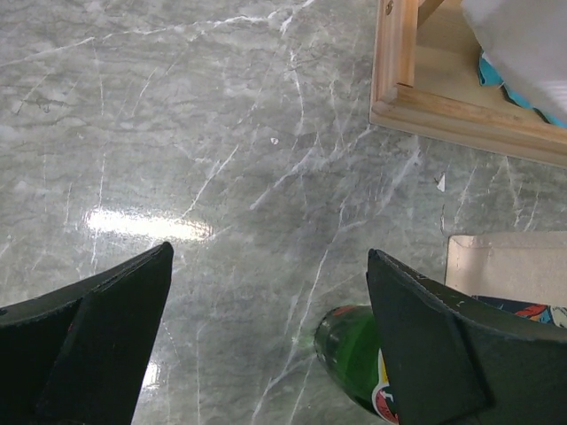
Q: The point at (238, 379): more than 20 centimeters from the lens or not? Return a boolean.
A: True
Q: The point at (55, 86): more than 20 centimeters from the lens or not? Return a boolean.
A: True
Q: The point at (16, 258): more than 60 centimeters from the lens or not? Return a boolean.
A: False
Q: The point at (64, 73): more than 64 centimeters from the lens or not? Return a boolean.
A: False
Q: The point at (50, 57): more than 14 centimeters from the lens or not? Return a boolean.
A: True
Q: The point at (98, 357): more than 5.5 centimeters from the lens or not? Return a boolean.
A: True
